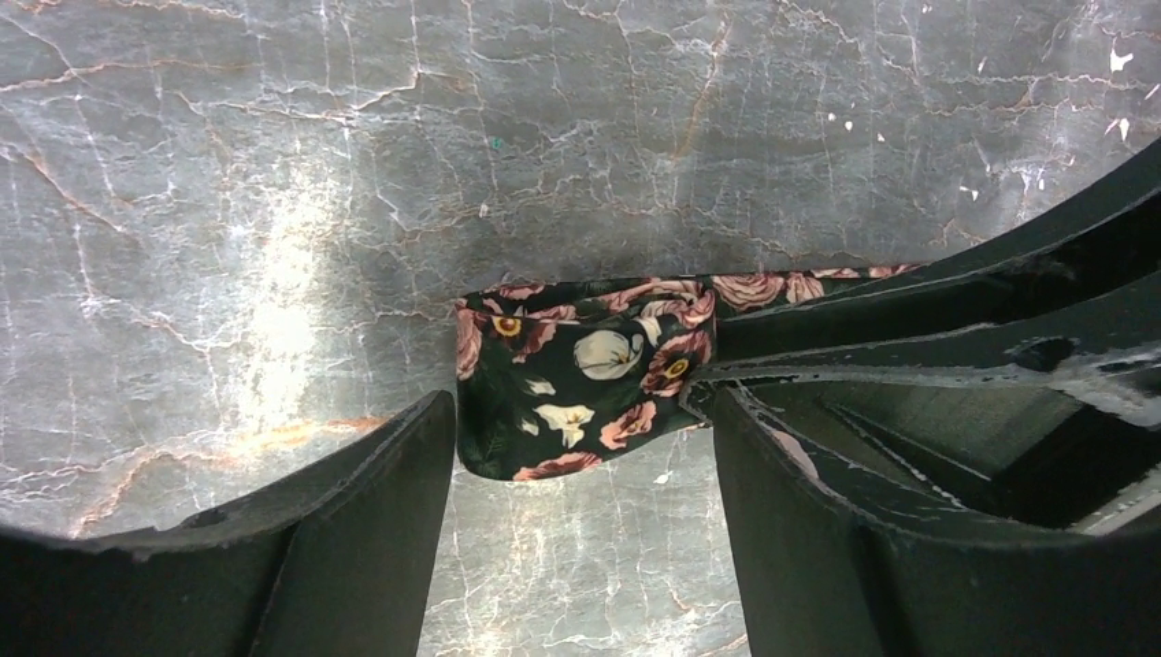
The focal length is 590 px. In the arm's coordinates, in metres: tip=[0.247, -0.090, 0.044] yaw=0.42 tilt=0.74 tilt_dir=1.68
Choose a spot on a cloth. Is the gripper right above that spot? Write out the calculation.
Cloth: pixel (578, 352)
Going straight down, the gripper lands at: (582, 404)
Gap right in the picture ≈ -0.003 m
Gap up in the picture ≈ 0.016 m
Picture right, in the arm's axes = (cos(yaw), sin(yaw)) = (cos(0.42), sin(0.42)) = (0.913, 0.408)
Picture up, in the arm's axes = (-sin(yaw), cos(yaw)) = (-0.408, 0.913)
Move = gap right * picture right + gap up * picture up = -0.003 * (0.913, 0.408) + 0.016 * (-0.408, 0.913) = (-0.009, 0.013) m
Goal = tip + move = (0.247, -0.090) + (-0.009, 0.013) = (0.238, -0.077) m
Length of the move = sqrt((-0.009)^2 + 0.013^2) = 0.016 m
Lined up (within 0.02 m)? 0.016 < 0.02, so yes
